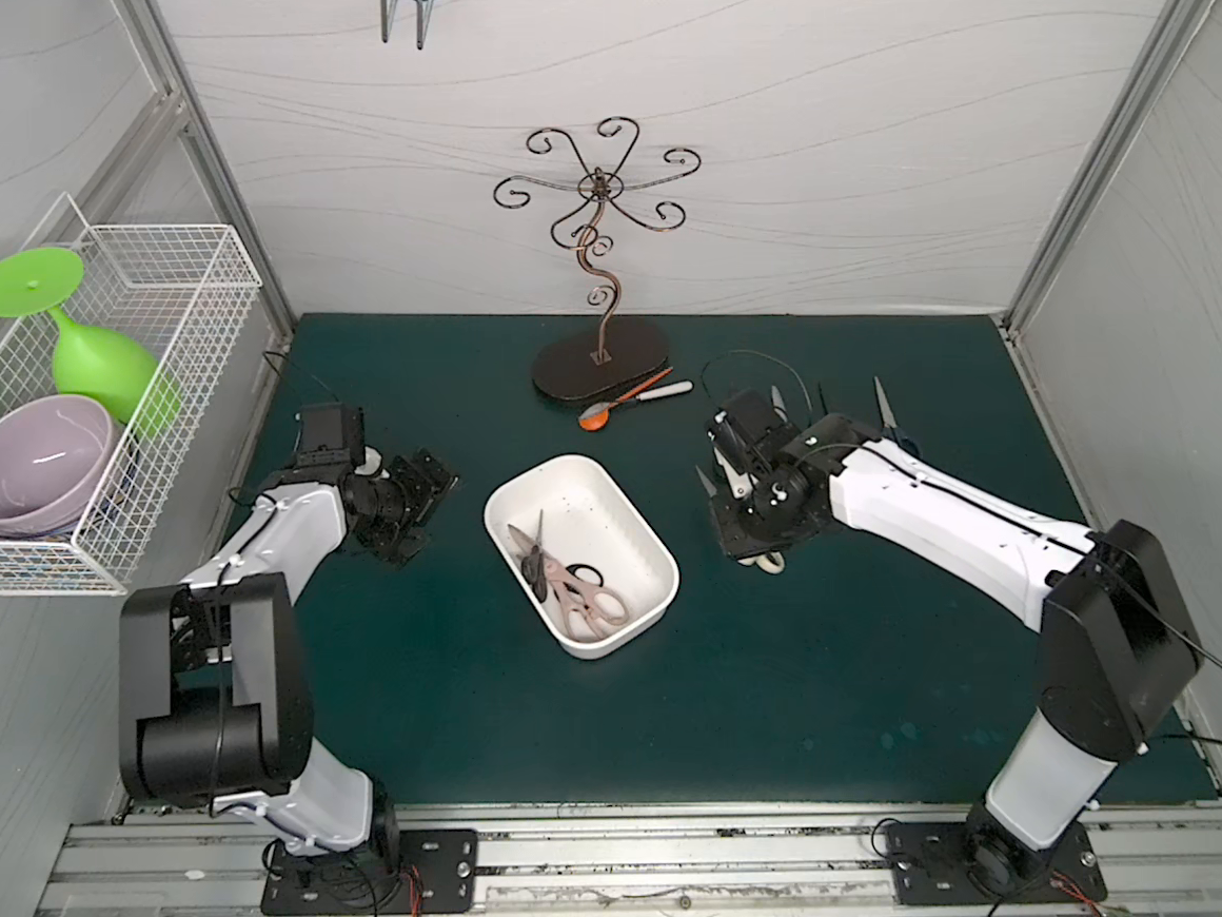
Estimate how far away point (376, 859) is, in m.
0.67
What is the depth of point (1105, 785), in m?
0.57
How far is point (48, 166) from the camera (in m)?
0.75
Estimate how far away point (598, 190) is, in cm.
94.4
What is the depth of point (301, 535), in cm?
59.0
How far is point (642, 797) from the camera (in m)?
0.80
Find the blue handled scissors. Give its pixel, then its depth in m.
(888, 417), 1.115 m
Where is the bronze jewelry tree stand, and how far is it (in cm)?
(611, 361), 116.5 cm
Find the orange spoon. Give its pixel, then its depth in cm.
(593, 417), 111.3 cm
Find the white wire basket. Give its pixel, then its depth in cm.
(45, 441), 62.4 cm
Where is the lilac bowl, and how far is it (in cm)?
(34, 463), 62.8 cm
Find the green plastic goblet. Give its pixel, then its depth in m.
(117, 370), 0.642 m
